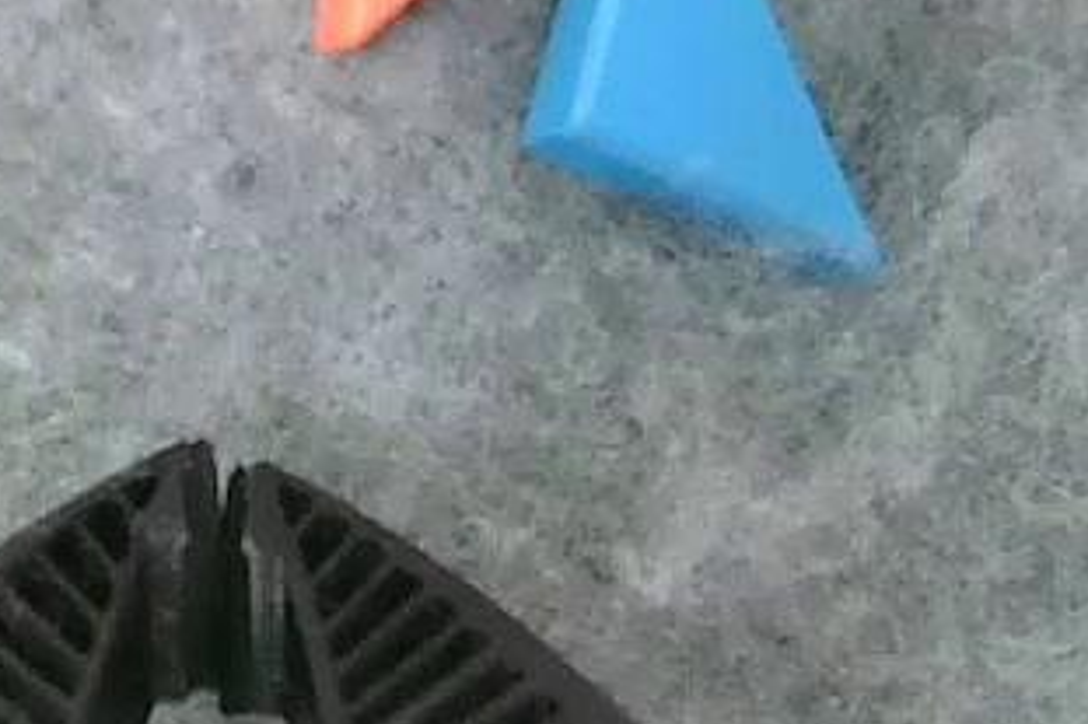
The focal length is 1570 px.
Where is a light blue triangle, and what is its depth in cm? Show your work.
Location: (694, 54)
Edges: (524, 136), (778, 26)
Span in the image = √((778 − 524)² + (136 − 26)²) = 277 px
Real span ≈ 2.4 cm
Distance from the camera = focal length × real span / span in the image = 1570 × 2.4 / 277 = 13.6 cm
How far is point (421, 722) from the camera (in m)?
0.10
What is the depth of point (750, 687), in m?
0.14
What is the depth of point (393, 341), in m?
0.14
